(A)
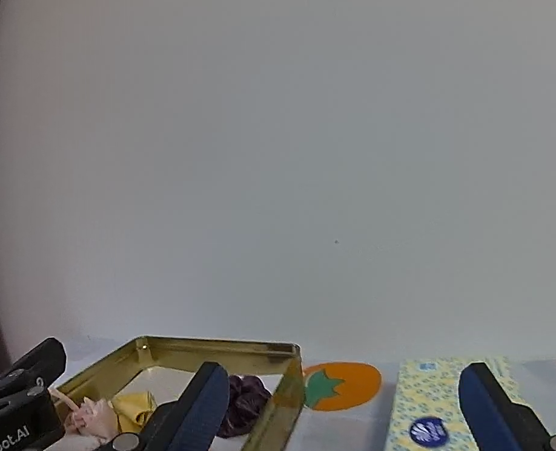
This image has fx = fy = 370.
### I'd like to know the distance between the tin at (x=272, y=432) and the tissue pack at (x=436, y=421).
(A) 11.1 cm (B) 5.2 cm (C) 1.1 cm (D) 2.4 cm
A

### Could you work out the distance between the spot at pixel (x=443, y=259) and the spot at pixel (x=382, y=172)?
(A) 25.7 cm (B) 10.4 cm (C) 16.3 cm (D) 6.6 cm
B

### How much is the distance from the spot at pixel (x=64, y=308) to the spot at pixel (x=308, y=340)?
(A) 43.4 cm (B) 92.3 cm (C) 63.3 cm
A

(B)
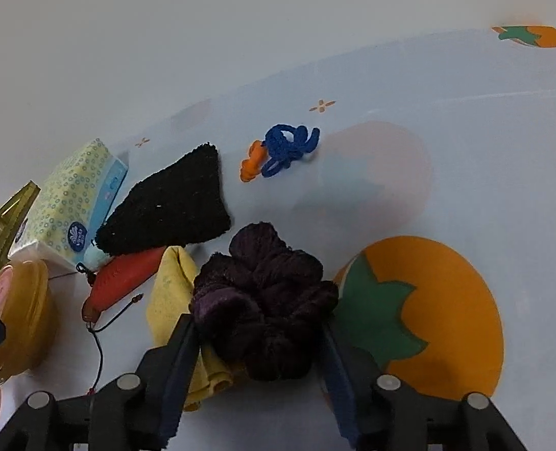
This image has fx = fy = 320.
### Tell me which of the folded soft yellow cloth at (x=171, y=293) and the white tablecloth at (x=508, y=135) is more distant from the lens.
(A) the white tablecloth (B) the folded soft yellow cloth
A

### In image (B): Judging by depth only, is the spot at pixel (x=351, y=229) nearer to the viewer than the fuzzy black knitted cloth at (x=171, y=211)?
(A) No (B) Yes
B

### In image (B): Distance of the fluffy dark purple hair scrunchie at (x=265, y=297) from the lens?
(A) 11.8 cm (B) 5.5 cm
A

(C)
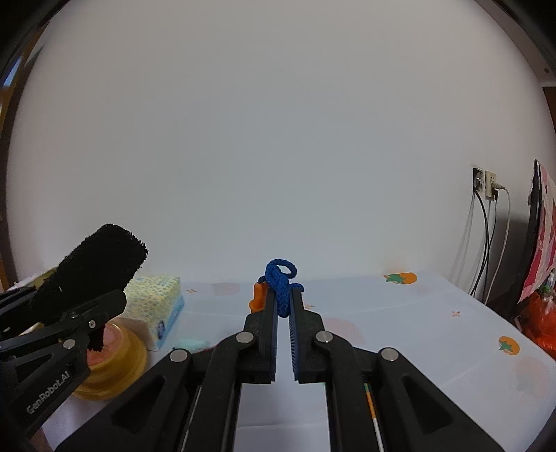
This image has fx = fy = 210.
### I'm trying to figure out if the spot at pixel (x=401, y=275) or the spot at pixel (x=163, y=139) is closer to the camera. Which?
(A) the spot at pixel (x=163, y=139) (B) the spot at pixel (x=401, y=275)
A

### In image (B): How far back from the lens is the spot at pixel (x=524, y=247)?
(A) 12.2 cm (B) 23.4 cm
A

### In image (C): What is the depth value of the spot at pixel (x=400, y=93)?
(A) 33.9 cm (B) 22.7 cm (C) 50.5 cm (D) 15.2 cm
A

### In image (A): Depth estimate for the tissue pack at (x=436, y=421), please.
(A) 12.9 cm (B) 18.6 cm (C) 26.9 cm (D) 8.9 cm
B

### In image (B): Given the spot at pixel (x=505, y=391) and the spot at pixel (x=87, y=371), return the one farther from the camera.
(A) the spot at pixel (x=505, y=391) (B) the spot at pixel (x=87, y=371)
B

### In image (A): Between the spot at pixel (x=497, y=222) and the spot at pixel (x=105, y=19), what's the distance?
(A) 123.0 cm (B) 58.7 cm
B

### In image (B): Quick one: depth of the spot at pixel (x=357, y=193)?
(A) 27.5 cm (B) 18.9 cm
B

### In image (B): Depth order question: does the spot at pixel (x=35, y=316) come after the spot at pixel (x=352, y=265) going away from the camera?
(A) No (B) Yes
B

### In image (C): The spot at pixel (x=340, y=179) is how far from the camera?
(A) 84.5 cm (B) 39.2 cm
B

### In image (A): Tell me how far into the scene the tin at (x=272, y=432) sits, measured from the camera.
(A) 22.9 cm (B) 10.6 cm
A

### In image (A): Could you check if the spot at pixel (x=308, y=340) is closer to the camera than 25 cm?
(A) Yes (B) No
B

